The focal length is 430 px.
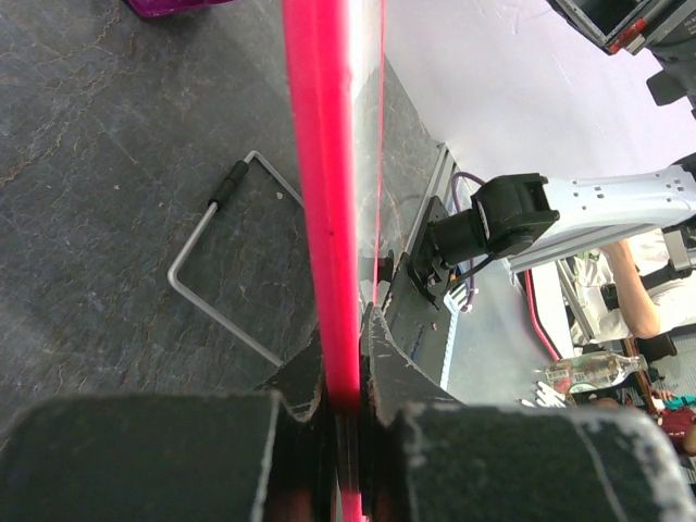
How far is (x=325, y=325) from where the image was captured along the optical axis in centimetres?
6.9

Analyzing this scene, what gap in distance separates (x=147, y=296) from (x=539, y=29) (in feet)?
2.259

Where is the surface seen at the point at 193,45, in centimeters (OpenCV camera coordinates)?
(-12.4, -16.7, 32.5)

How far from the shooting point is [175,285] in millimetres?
243

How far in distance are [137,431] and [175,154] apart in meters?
0.277

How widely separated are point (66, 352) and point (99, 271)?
0.043m

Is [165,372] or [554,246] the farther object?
[554,246]

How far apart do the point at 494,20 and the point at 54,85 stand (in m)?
0.639

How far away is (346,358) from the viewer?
74 millimetres

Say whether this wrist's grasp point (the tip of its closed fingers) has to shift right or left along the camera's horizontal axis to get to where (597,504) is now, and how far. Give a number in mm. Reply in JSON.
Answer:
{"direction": "right", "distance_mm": 19}

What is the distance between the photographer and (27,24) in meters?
0.225

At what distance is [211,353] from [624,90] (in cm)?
73.5

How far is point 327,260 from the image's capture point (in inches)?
2.39

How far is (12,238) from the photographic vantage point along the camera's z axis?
0.187m

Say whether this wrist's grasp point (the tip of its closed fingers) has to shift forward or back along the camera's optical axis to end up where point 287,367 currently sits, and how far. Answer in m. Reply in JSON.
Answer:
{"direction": "back", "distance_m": 0.056}

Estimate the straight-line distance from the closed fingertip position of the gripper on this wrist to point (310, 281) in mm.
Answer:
199

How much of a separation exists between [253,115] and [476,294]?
1.472 ft

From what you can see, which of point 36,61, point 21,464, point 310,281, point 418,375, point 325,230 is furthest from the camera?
point 310,281

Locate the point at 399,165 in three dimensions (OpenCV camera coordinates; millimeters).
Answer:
(62, -134, 594)

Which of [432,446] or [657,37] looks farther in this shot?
[657,37]

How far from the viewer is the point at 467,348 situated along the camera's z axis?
562mm

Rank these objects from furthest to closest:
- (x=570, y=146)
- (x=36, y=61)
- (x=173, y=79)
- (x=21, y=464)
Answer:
(x=570, y=146)
(x=173, y=79)
(x=36, y=61)
(x=21, y=464)

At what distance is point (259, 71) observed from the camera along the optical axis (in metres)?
0.385

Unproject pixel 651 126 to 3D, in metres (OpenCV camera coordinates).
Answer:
(0.485, -0.221, 0.689)

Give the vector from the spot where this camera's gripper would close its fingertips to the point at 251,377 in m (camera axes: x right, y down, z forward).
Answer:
(-0.062, 0.053, 0.118)

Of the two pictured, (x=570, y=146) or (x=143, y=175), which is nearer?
(x=143, y=175)

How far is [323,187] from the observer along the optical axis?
0.054 m
